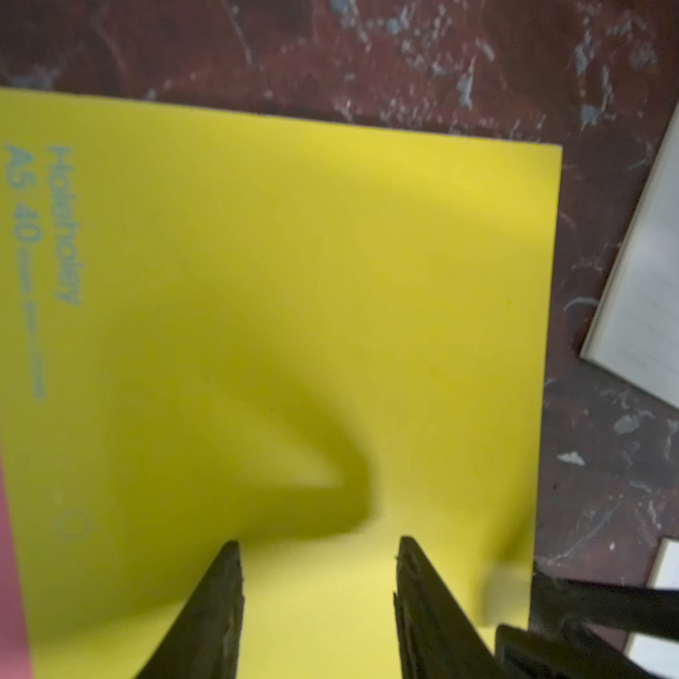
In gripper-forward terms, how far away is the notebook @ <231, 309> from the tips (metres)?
0.021 metres.
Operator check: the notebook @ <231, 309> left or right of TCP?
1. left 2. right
1
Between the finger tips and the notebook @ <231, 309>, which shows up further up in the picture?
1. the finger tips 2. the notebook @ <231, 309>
2
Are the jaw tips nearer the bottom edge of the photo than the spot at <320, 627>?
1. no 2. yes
1
